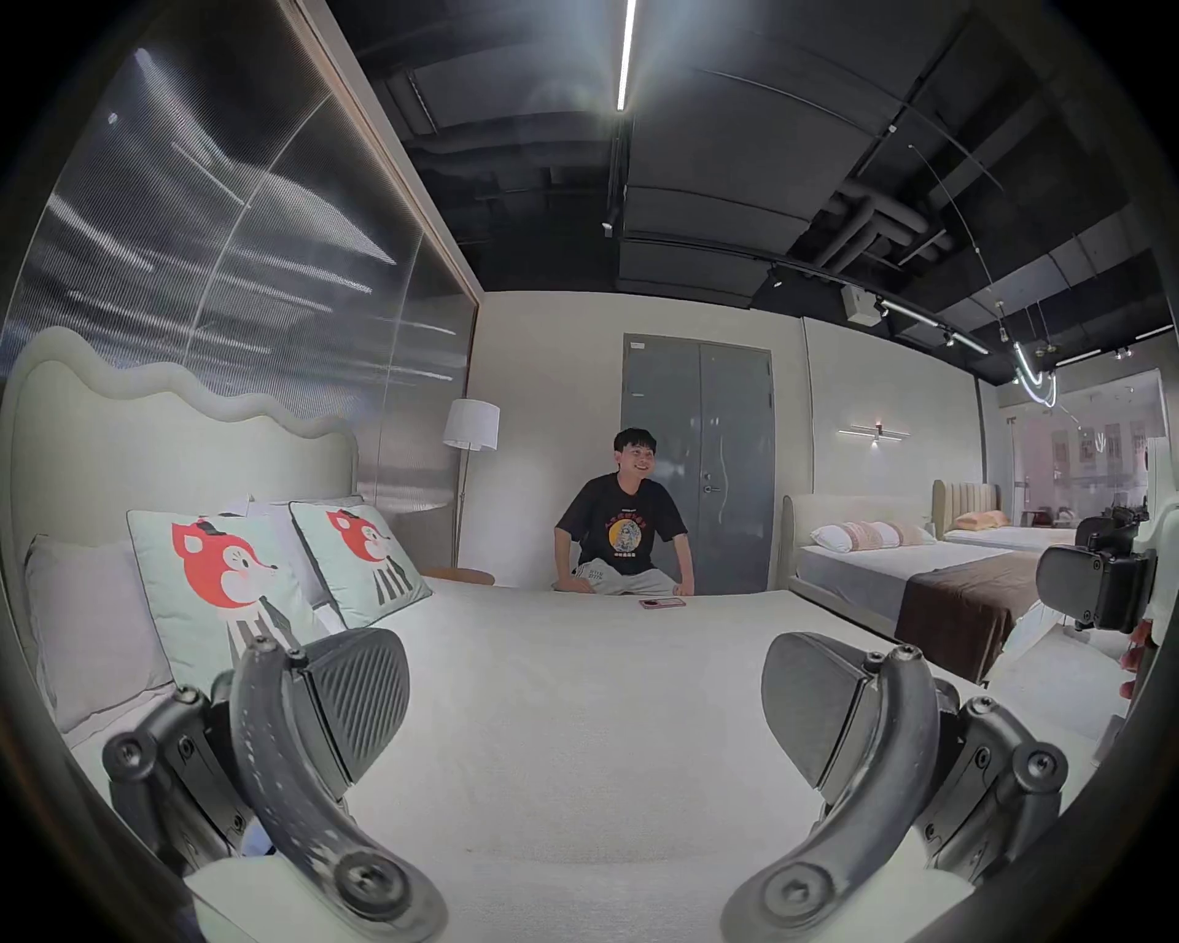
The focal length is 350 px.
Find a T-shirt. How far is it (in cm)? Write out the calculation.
Location: (616, 525)
Edge pixels: (586, 562), (658, 483)
Size in the image = √((658 − 586)² + (562 − 483)²) = 107 px
Real size ≈ 52.9 cm
Distance = focal length × real size ÷ size in the image = 350 × 52.9 ÷ 107 = 173.0 cm
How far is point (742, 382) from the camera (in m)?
2.972
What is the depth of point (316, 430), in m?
1.115
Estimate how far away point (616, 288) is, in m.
2.967
